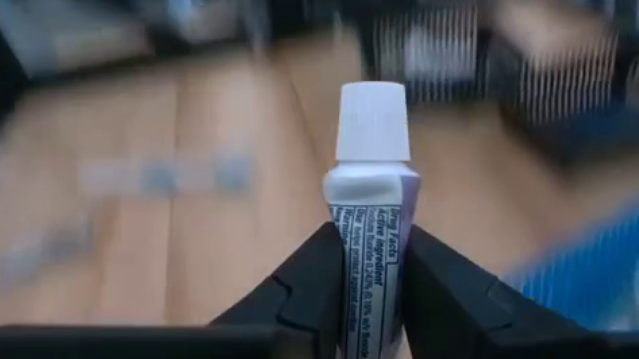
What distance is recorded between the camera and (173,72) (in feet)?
1.729

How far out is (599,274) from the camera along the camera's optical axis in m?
0.238

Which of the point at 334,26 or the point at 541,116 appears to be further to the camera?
the point at 334,26

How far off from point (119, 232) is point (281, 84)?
225 millimetres

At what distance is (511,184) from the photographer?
1.058ft

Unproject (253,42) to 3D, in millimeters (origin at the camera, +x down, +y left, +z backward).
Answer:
(-176, 84, -559)

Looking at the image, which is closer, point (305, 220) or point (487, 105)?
point (305, 220)

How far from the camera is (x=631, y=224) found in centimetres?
23.7

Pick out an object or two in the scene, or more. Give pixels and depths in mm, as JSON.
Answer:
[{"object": "small white tube", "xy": [366, 211], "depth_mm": 91}, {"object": "cap", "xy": [370, 123], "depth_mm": 98}]

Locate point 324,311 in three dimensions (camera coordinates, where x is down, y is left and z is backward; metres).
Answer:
(0.020, -0.001, -0.068)

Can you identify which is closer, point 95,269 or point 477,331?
point 477,331

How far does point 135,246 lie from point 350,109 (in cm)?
27.7

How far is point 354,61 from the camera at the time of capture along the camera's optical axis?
1.606ft

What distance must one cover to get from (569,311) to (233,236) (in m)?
0.219

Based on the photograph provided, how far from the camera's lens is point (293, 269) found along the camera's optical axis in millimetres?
78

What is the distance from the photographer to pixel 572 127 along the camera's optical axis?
1.136ft

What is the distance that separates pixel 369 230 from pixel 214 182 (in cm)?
29.6

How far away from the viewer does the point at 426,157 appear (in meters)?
0.357
